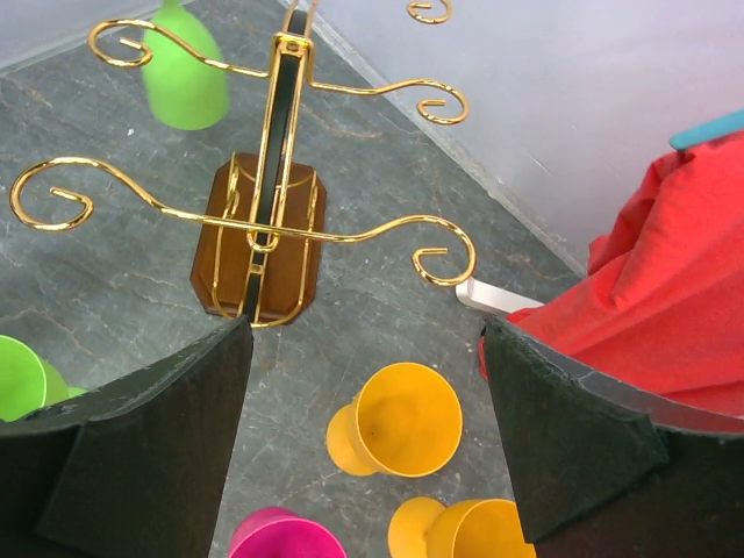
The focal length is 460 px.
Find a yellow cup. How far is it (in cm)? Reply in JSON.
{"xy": [399, 429], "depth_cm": 42.8}
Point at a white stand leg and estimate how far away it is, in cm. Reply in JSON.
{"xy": [479, 295], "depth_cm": 56.8}
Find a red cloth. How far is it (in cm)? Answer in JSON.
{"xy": [655, 316], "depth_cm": 36.7}
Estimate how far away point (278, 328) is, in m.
0.51
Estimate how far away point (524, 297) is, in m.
0.61
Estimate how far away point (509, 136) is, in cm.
59.1
